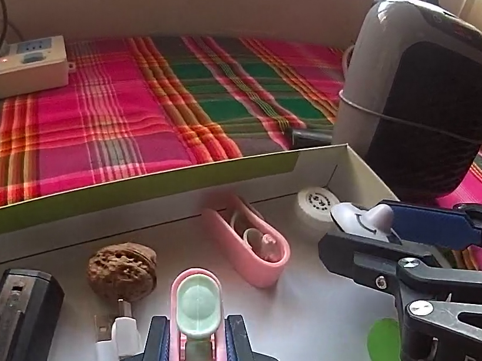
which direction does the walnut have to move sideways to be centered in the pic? right
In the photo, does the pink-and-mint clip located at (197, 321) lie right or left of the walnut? right
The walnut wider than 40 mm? no
